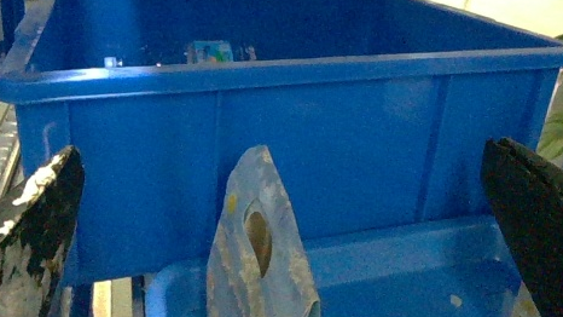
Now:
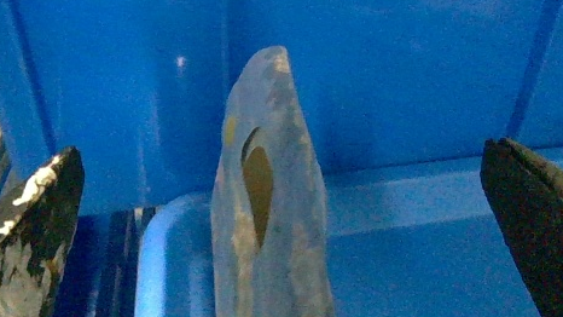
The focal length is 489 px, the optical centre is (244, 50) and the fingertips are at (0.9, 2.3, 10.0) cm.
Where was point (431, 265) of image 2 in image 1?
[367, 311]
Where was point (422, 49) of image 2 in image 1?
[352, 148]
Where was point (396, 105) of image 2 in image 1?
[336, 189]
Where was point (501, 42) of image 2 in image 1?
[407, 143]
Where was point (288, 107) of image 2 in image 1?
[275, 184]
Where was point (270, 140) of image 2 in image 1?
[265, 206]
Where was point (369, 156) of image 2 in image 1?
[317, 228]
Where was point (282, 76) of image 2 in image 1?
[268, 165]
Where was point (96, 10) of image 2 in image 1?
[127, 119]
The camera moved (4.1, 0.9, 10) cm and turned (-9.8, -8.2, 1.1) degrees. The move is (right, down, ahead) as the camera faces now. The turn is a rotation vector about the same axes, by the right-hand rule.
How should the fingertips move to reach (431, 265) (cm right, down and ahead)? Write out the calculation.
In image 1: (367, 311)
Lens distortion: small
Corrected for the turn = (367, 311) rotated by (9.8, 8.2, -1.1) degrees = (437, 218)
Parallax in y = 218 - 265 = -47 px
Pixels from centre = 218 - 50 = 168 px
Depth = (focal length × move down - pixels from centre × move ahead) / parallax = (489 × 0.9 - 168 × 10) / (-47) = (440.1 - 1680) / (-47) = -1239.9 / (-47) = 26.4 cm
Right of the camera ≈ 10.2 cm
Down from the camera ≈ 11.8 cm
From the fingertips = (right, down, depth) - fingertips = (10.2, 11.8, 26.4) - (0.9, 2.3, 10.0) = (9.3, 9.5, 16.4) cm
Between the fingers? no
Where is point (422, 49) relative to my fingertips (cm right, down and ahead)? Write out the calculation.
In image 1: (352, 148)
Lens distortion: small, but the shift is too small to rely on once the turn is undone
Estimated depth ≈ 27.3 cm
Right of the camera = (x - centre x) × depth / focal length = (422 - 244) × 27.3 / 489 = 9.9 cm
Down from the camera = (y - centre y) × depth / focal length = (49 - 50) × 27.3 / 489 = -0.1 cm
From the fingertips = (right, down, depth) - fingertips = (9.9, -0.1, 27.3) - (0.9, 2.3, 10.0) = (9.0, -2.4, 17.3) cm
Between the fingers? no
